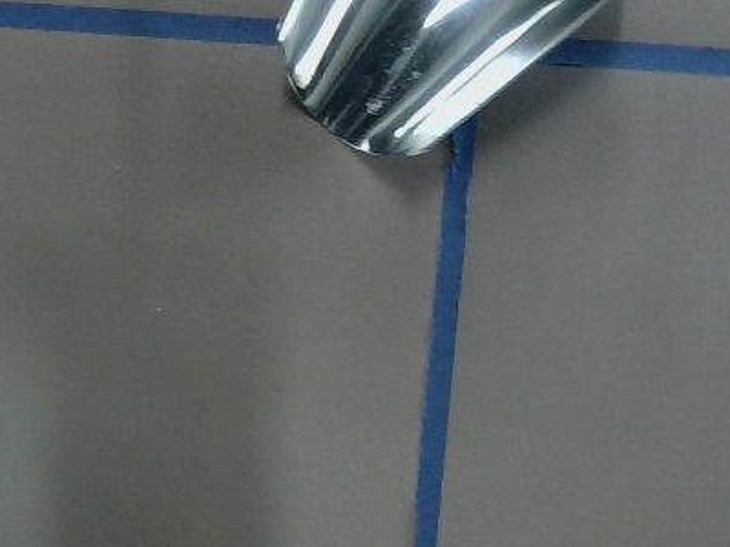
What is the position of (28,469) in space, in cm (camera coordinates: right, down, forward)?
(-13.8, 8.0, 33.4)

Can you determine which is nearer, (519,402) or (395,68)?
(395,68)

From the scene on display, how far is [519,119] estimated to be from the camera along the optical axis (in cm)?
32.4

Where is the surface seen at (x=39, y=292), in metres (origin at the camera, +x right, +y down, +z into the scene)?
(-0.131, 0.008, 0.329)

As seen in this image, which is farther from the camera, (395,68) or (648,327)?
(648,327)

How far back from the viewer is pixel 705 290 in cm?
32.7

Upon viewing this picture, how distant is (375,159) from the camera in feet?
1.067

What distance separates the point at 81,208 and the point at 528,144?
0.573 feet

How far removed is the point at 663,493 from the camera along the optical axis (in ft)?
1.091

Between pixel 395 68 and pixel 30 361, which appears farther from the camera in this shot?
pixel 30 361

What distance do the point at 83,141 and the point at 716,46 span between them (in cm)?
24.0

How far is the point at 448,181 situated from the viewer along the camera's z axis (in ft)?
1.068

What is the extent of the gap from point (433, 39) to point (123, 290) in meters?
0.152

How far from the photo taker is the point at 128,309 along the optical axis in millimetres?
329

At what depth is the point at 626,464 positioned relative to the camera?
33.2cm

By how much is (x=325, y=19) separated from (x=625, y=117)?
0.117 metres

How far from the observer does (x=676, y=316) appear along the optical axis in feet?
1.077

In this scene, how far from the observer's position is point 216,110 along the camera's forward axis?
324 millimetres

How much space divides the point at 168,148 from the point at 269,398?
0.106 metres

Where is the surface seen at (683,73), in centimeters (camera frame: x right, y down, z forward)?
(11.6, -7.3, 32.3)

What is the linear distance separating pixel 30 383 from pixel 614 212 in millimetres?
238
